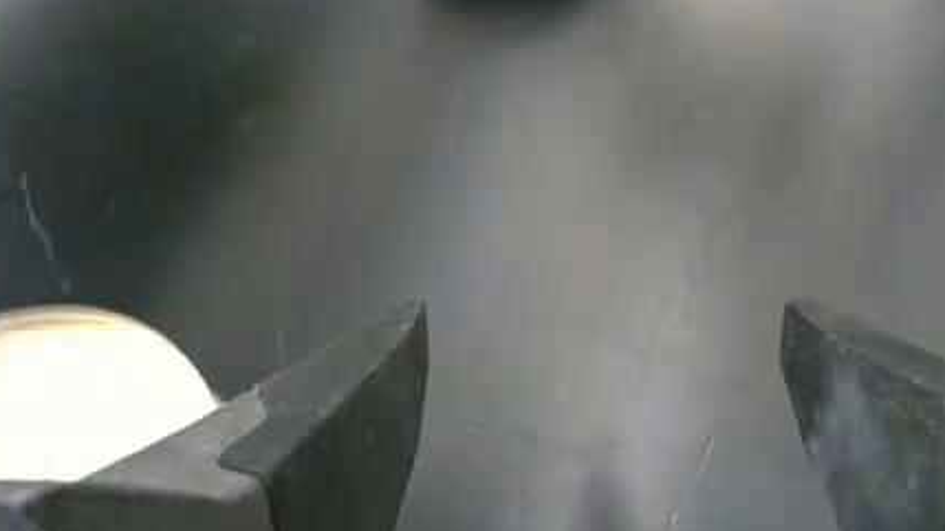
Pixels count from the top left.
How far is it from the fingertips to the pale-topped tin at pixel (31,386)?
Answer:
5.1in
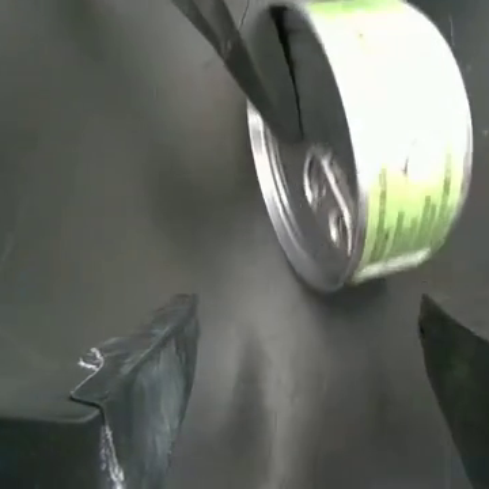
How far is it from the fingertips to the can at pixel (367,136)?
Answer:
1.7in
